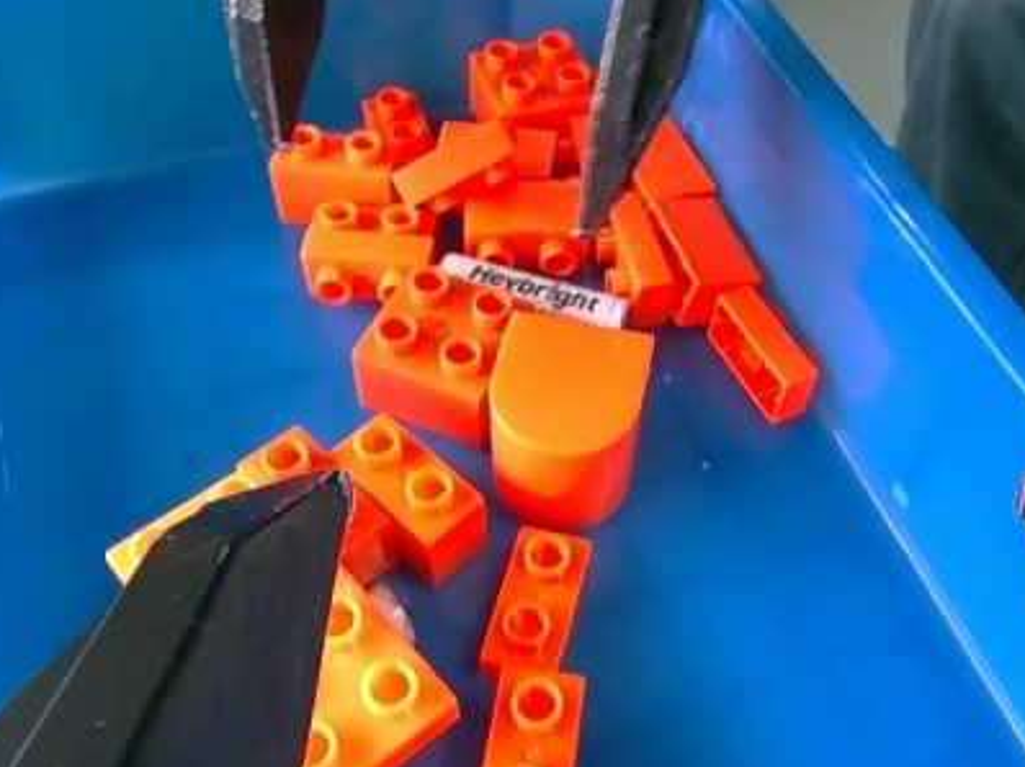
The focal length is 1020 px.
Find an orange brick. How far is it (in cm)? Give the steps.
Location: (436, 513)
Edge pixels: (363, 428), (468, 559)
Size in the image = sqrt((468 - 363)**2 + (559 - 428)**2) = 168 px
True size ~ 3.4 cm
Depth = focal length * true size / size in the image = 1020 * 3.4 / 168 = 20.6 cm
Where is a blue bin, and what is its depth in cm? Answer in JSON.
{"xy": [47, 315], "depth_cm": 24.4}
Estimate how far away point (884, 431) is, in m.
0.218
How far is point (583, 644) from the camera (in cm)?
20.5
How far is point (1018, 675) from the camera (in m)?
0.195
